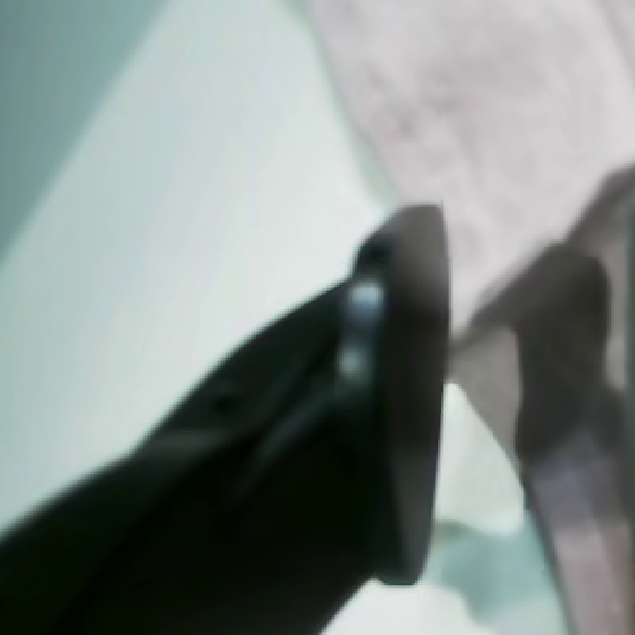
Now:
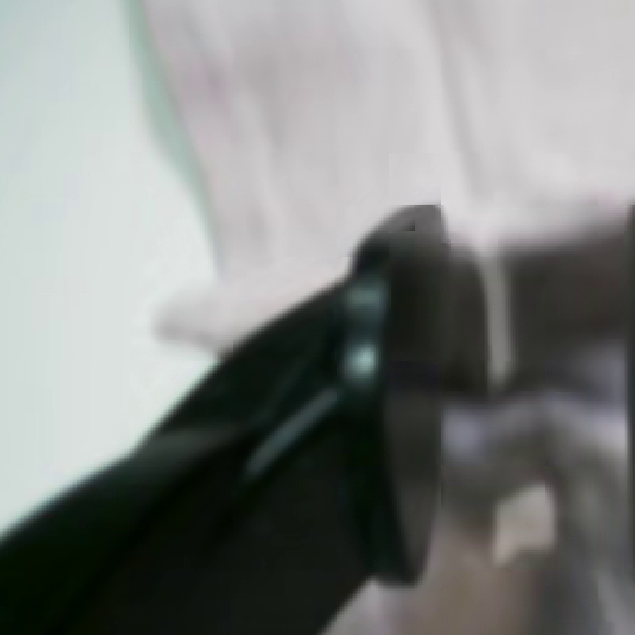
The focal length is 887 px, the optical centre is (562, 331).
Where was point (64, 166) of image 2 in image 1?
[301, 244]
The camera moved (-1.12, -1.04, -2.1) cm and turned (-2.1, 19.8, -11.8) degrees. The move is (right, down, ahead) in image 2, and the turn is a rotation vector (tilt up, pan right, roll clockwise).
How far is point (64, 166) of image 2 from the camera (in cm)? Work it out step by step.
Same point in image 1: (301, 244)
Lens distortion: small
Corrected for the turn = (301, 244) rotated by (2.1, -19.8, 11.8) degrees = (-53, 95)
Shift in x = -53 − 64 = -117 px
Pixels from centre = -53 − 562 = -615 px
Depth = (focal length × move right − pixels from centre × move ahead) / shift = (887 × (-1.12) − (-615) × (-2.1)) / (-117) = (-993.44 − 1291.5) / (-117) = -2284.94 / (-117) = 19.5 cm
